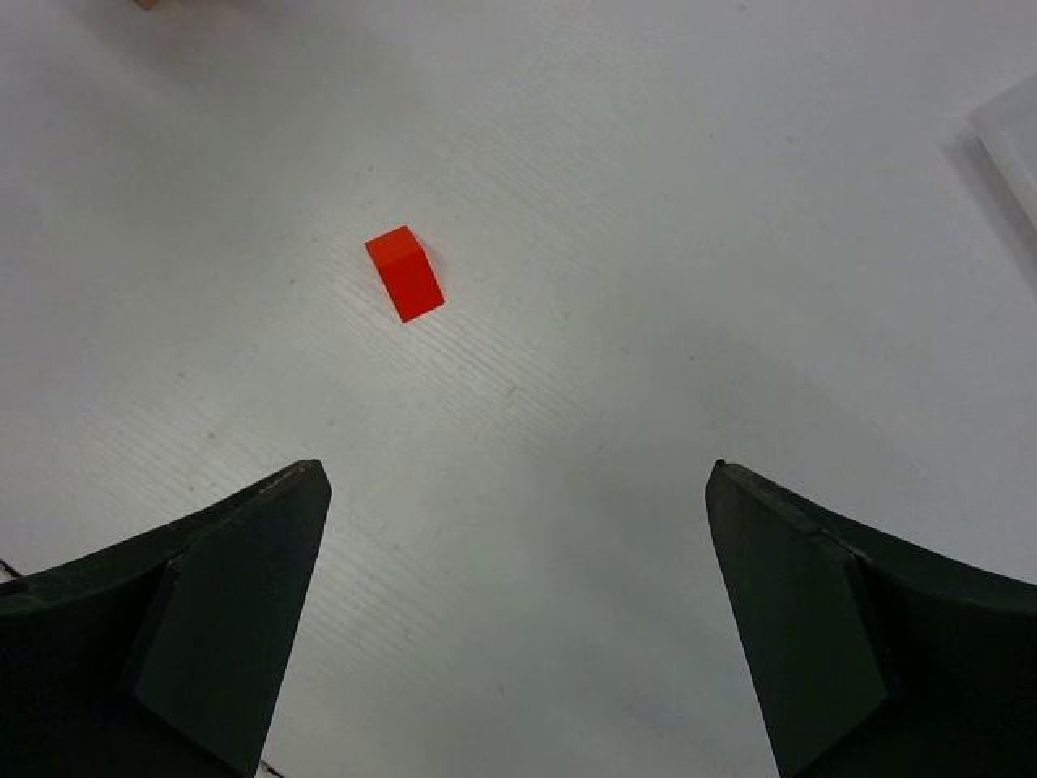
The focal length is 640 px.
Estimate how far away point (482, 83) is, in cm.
35.3
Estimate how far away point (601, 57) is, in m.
0.360
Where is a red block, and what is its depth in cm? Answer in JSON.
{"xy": [397, 255], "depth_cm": 31.7}
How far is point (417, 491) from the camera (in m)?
0.323
